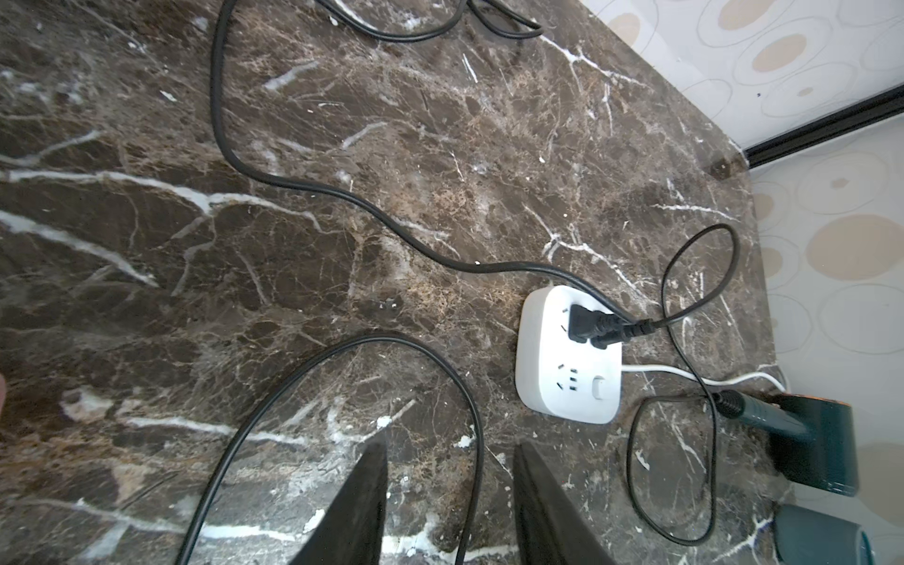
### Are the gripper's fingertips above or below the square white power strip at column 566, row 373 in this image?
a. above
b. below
b

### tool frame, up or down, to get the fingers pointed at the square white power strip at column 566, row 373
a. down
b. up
a

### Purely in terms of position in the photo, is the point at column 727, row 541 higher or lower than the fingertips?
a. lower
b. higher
a

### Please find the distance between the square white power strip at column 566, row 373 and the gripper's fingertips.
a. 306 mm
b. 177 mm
b

